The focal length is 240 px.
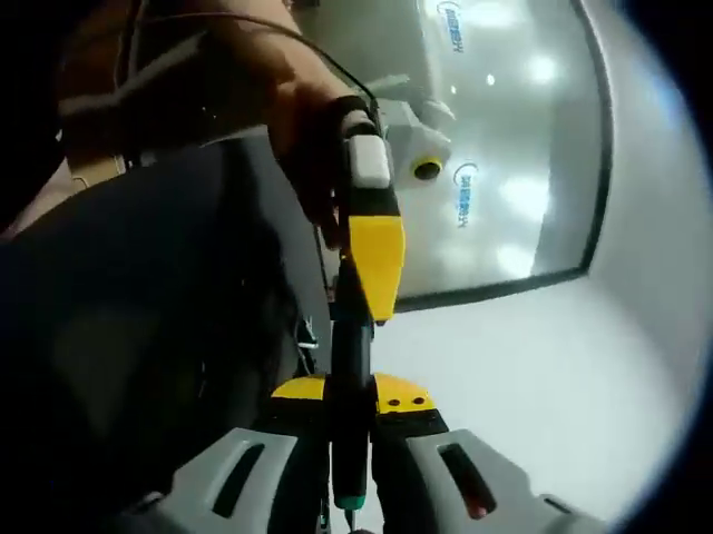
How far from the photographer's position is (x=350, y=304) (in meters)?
0.119

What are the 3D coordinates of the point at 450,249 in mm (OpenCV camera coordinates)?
(374, -66, 859)

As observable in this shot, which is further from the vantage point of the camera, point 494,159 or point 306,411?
point 494,159

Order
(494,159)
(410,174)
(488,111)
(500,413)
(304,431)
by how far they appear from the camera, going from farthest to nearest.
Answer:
1. (494,159)
2. (488,111)
3. (500,413)
4. (410,174)
5. (304,431)

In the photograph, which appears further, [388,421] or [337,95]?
[337,95]

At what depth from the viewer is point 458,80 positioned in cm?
53.7

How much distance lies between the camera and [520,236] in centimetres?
83.5

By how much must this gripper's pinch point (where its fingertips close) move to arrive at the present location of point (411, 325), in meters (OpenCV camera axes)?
(0.213, 0.173, 0.751)

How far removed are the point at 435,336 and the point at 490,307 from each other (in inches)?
12.52

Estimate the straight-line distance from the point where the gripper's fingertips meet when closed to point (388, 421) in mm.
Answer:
60

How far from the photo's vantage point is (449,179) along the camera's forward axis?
0.718 metres

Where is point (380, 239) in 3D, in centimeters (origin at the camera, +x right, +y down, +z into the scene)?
(1.2, -1.2, 10.5)

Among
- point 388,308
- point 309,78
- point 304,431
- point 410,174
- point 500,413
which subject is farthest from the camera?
point 500,413

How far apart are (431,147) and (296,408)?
18.7 centimetres

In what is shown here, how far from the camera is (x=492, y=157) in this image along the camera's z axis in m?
0.672

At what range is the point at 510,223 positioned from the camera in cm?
80.4

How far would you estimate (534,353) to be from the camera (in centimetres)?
64.4

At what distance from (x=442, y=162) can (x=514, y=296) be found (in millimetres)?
1045

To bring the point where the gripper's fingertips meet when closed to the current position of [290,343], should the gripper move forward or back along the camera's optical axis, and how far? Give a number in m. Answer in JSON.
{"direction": "forward", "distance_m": 0.125}

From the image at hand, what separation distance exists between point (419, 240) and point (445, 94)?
539 millimetres

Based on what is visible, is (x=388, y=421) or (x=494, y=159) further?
(x=494, y=159)

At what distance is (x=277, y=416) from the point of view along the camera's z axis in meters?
0.067

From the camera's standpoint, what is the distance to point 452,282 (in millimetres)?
937

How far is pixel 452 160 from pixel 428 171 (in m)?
0.636

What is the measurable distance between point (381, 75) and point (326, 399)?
0.798 metres

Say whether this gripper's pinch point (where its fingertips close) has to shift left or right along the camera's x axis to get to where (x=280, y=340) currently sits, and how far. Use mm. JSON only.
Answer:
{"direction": "left", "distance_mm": 86}

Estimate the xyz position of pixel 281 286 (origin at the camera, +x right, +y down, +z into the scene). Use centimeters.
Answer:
(-8.3, 2.3, 26.2)
